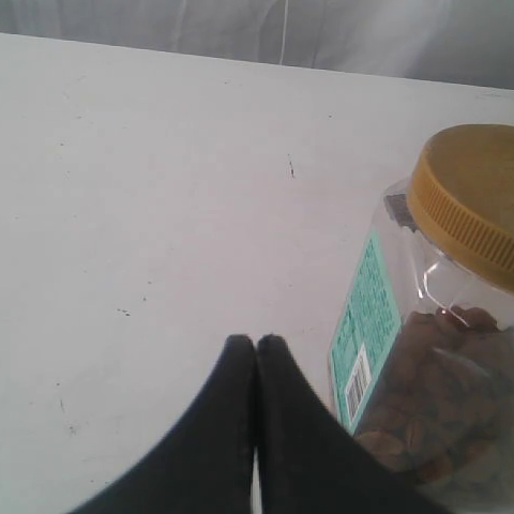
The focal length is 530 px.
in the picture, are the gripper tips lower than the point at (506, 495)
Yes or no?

no

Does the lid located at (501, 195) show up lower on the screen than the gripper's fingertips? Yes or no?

no

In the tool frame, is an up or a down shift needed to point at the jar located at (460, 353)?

down

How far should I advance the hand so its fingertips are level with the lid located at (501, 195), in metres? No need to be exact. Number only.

0.07

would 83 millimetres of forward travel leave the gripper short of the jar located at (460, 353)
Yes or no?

no

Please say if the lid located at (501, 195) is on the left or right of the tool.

right

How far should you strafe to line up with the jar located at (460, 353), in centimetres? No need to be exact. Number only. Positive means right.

7

